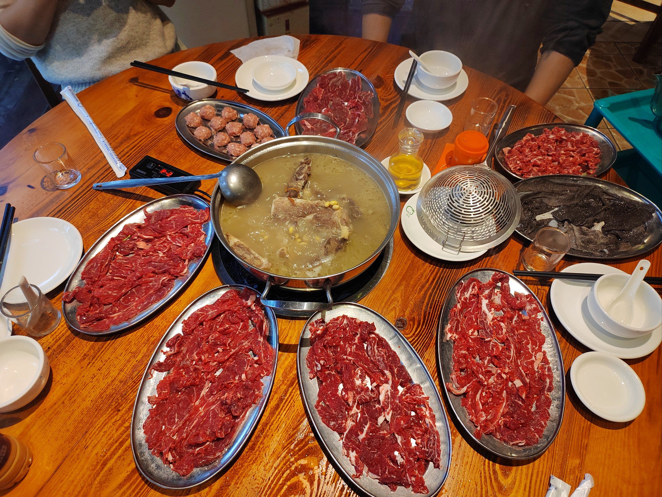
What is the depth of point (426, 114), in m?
0.97
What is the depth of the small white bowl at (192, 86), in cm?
101.6
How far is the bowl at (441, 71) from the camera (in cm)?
105.4
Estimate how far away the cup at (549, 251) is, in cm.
74.9
